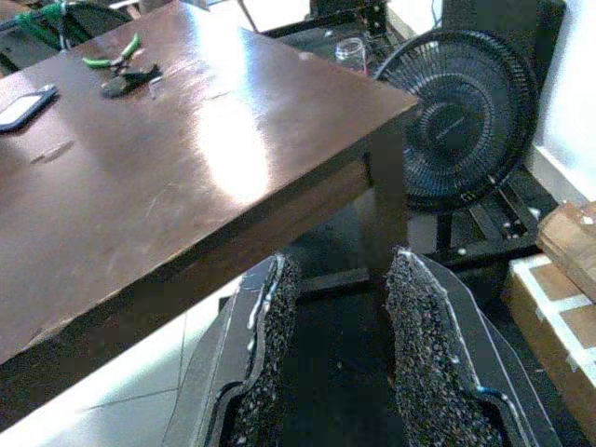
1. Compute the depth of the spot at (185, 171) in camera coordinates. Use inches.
roughly 14.2 inches
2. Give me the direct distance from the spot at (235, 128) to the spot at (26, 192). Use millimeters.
roughly 244 millimeters
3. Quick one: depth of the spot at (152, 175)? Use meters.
roughly 0.373 meters
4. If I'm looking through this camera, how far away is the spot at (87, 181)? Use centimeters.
roughly 40.0 centimeters
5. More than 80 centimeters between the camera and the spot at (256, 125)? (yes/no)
no
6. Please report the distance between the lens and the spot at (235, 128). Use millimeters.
roughly 394 millimeters
